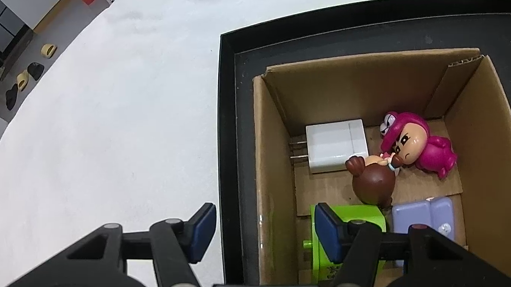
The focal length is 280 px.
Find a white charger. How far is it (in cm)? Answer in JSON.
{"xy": [333, 143], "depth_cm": 20.4}
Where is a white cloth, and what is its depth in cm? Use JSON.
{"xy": [113, 136], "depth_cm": 31.9}
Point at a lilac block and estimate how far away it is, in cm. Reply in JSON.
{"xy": [436, 213], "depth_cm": 14.7}
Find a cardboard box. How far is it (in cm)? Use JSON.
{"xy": [453, 87], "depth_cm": 16.1}
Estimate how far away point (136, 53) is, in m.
0.371
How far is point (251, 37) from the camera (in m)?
0.279
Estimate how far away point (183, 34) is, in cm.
35.2
